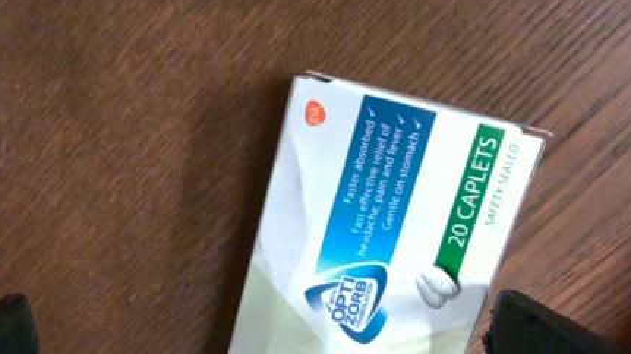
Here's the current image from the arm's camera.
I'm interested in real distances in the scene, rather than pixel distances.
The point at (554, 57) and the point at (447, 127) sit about 3 cm from each other.
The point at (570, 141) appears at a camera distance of 12 cm.
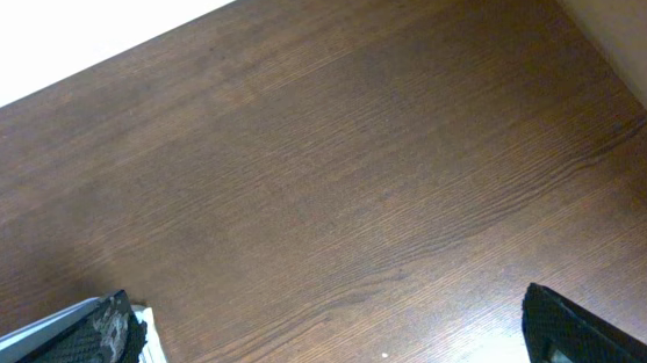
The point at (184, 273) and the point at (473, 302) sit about 32 cm from each other.
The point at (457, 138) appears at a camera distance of 47 cm.
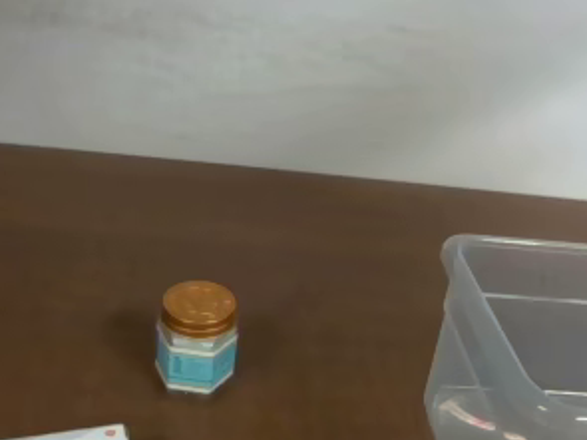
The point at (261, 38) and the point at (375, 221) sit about 19 cm from each other.
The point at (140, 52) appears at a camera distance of 58 cm.
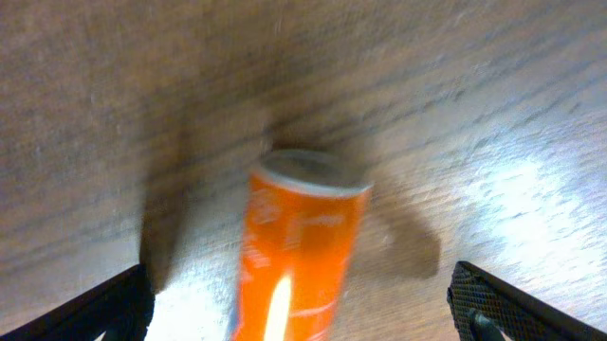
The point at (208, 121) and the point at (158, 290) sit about 6 cm from each other.
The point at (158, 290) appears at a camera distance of 10 cm.
